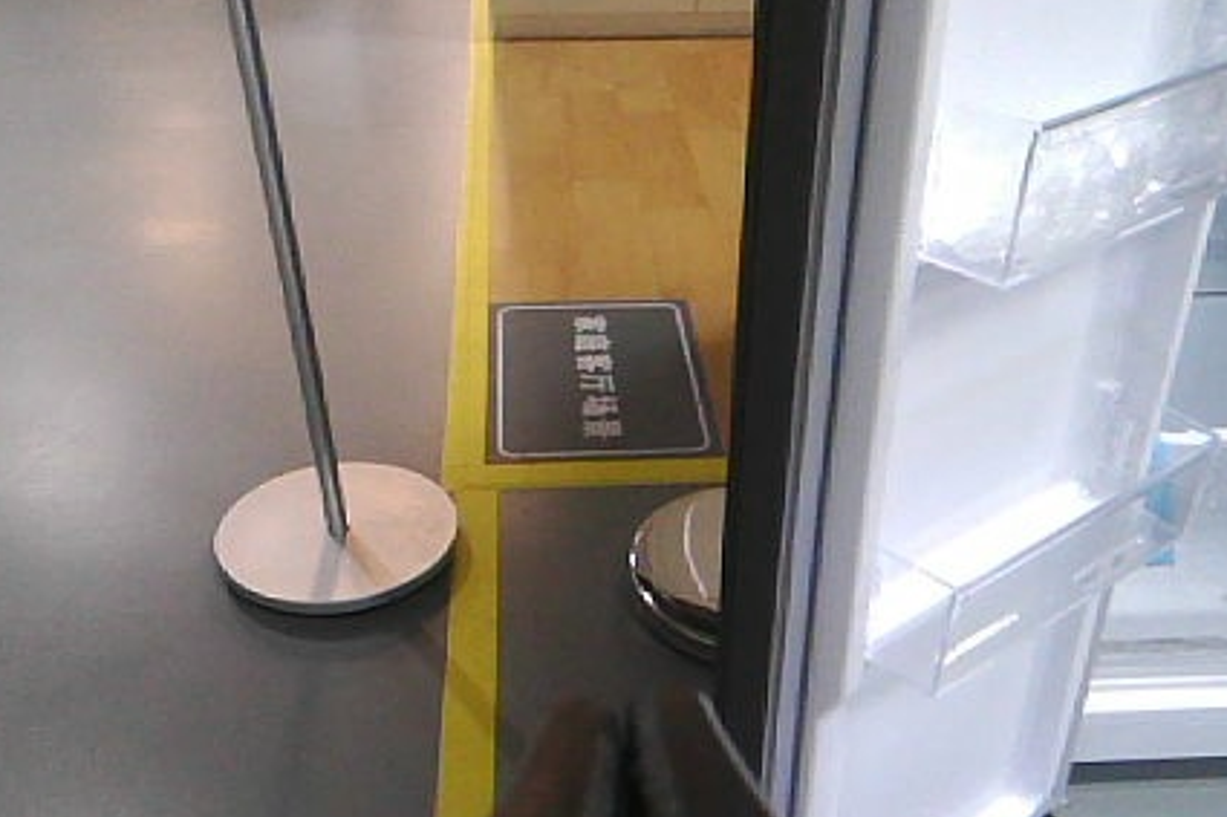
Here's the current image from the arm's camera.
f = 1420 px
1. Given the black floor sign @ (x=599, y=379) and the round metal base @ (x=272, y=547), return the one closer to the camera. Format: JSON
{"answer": "round metal base"}
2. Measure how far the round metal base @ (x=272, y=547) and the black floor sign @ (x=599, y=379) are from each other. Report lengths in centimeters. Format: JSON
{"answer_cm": 56.7}
